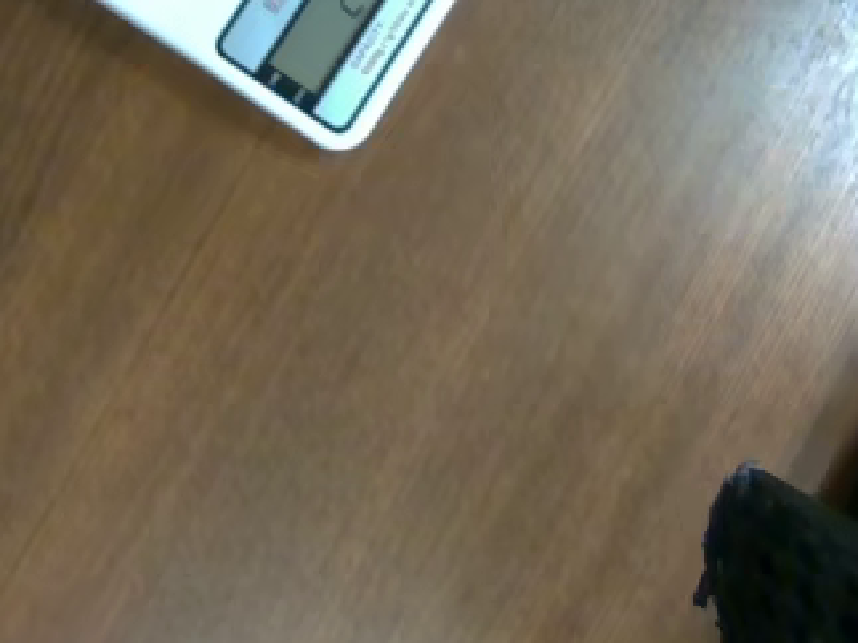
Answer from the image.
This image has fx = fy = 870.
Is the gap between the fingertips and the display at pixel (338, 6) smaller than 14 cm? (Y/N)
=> N.
